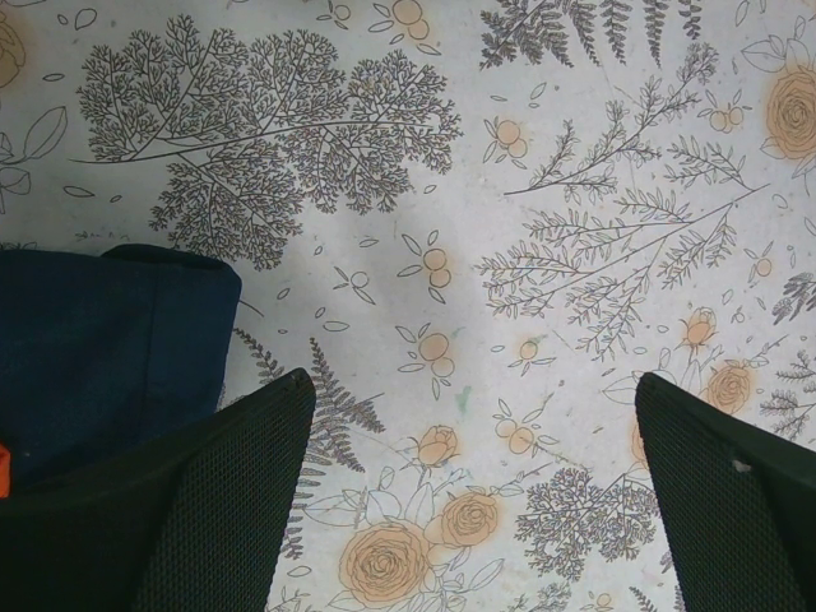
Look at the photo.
Query: Turning the image 90 degrees counterclockwise, in which half would the dark blue cloth @ (86, 338) land, bottom or top?
Result: Bottom.
Query: After spinning the image half a turn, is the dark blue cloth @ (86, 338) on the left-hand side?
Result: No.
